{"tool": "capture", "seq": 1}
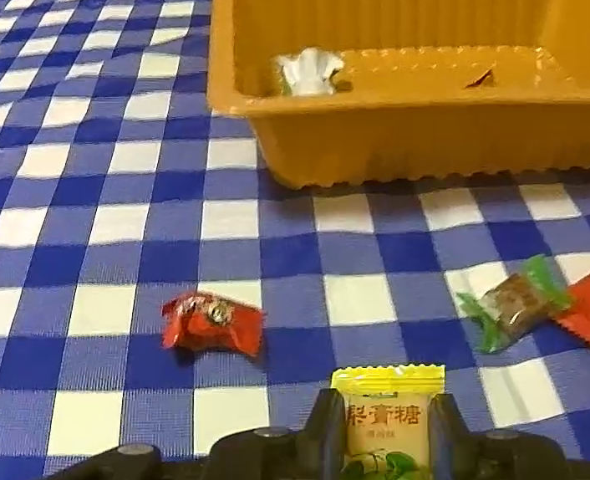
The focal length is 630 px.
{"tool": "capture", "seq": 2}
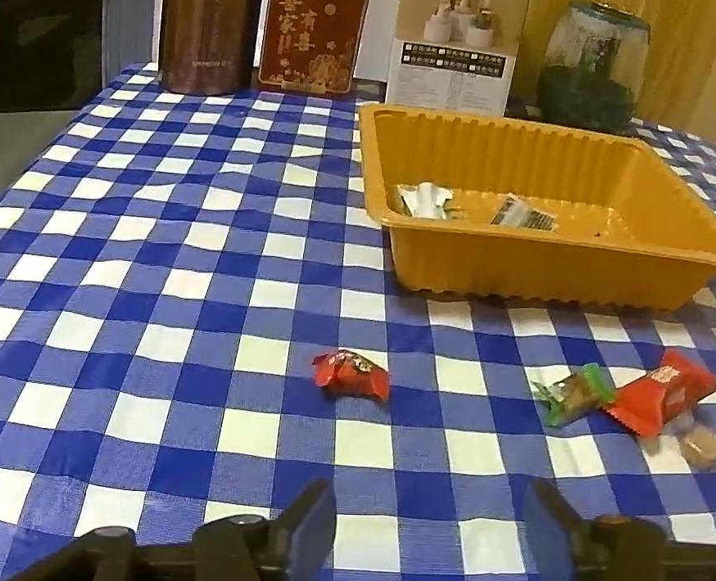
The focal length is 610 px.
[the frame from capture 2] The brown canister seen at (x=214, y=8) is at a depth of 23.8 in.
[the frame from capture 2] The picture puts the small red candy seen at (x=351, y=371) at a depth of 12.2 in.
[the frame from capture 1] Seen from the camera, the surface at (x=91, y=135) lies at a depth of 14.2 in.
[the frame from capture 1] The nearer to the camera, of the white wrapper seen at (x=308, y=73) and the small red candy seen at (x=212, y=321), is the small red candy.
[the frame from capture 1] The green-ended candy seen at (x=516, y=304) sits 9.6 in from the camera.
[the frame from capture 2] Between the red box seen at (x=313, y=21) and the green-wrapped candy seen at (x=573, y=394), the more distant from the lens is the red box.
